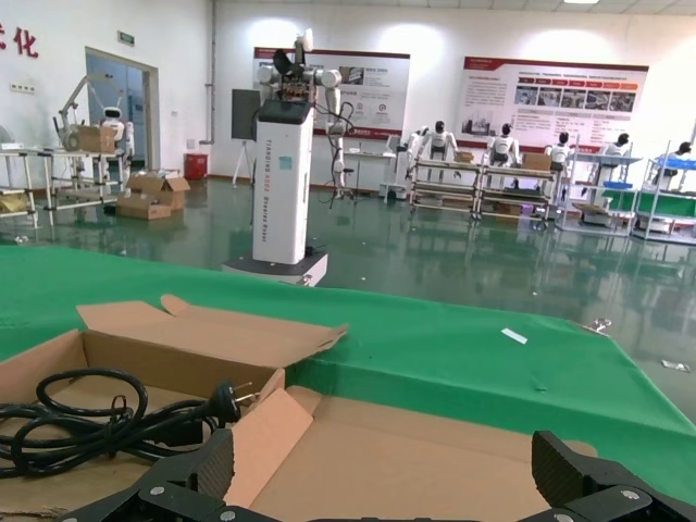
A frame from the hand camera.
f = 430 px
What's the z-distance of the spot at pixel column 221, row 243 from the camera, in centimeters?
392.6 cm

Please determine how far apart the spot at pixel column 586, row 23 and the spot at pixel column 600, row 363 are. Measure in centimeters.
659.0 cm

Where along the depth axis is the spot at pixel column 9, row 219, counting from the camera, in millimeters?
4056 mm

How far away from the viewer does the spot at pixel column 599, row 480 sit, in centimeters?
11.2 cm

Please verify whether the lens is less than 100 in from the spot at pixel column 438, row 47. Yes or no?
no

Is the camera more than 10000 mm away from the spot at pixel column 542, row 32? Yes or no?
no

